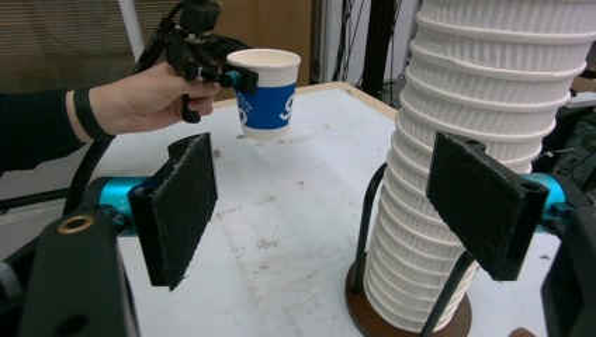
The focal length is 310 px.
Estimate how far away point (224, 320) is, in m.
0.260
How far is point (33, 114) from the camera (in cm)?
34.0
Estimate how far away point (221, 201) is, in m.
0.390
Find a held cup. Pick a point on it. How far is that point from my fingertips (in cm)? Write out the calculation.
Where the fingertips would meet: at (321, 185), depth ≈ 11.2 cm
Held cup: at (269, 94), depth ≈ 33.1 cm
Ahead = object depth - fingertip depth = 33.1 - 11.2 = 21.9 cm
Right of the fingertips ≈ -4.0 cm
Down from the fingertips ≈ -8.6 cm
Total distance = √(ahead² + right² + down²) = √(21.9² + (-4.0)² + (-8.6)²) = 23.9 cm
